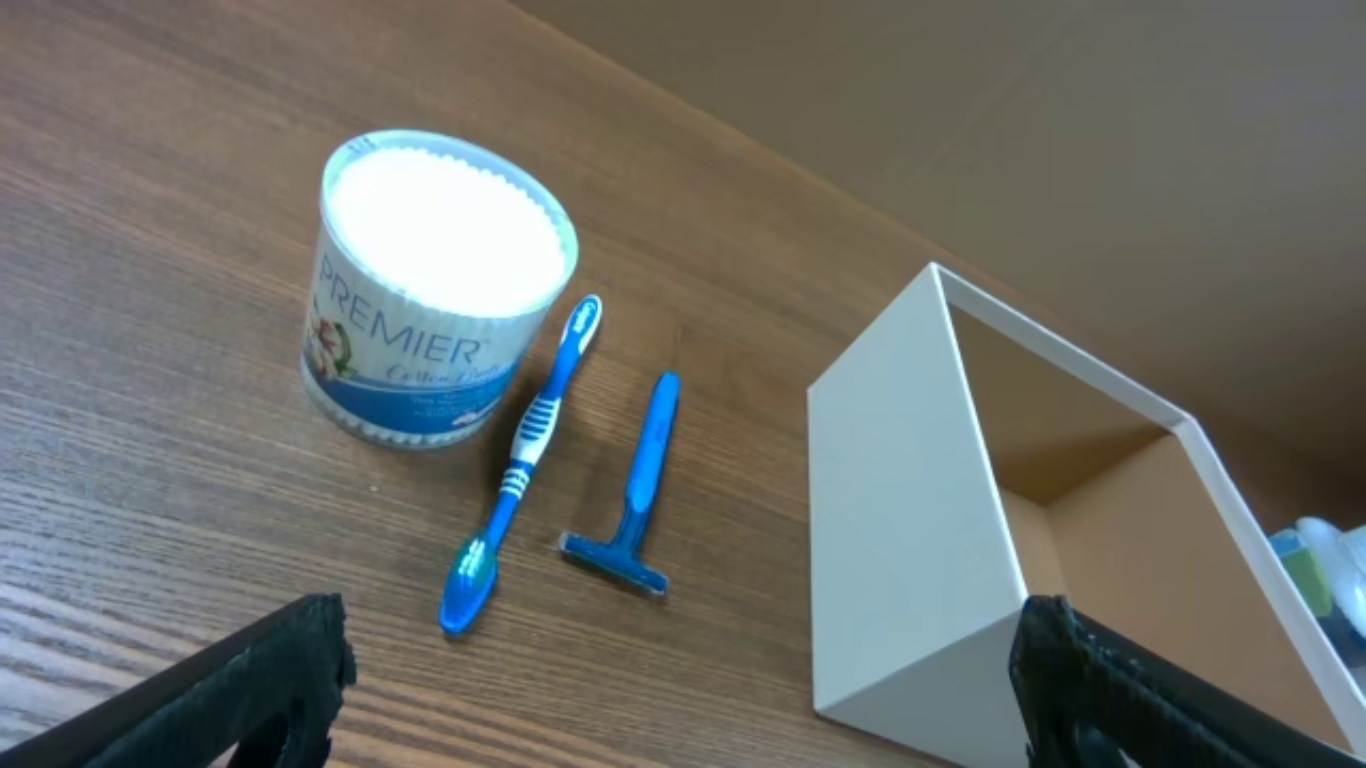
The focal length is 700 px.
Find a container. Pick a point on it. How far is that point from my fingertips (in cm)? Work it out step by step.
Where the fingertips would meet: pixel (677, 630), depth ≈ 9.5 cm
Container: pixel (406, 363), depth ≈ 21.7 cm
Forward = object depth - fingertip depth = 21.7 - 9.5 = 12.2 cm
Right of the fingertips ≈ -8.7 cm
Down from the fingertips ≈ -4.1 cm
Distance = sqrt(forward^2 + right^2 + down^2) = sqrt(12.2^2 + (-8.7)^2 + (-4.1)^2) = 15.5 cm
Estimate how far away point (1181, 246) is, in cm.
64.3
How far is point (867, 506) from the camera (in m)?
0.292
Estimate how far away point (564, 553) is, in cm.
25.7
